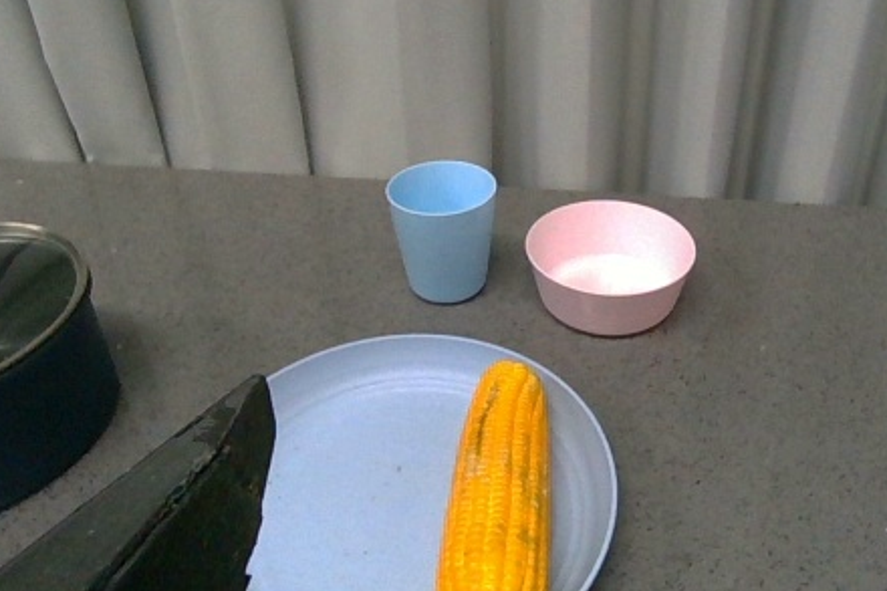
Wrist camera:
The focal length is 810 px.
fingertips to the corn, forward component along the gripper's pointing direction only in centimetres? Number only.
14.8

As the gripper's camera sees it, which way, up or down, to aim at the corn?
down

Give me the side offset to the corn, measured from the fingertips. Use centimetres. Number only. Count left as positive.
2.0

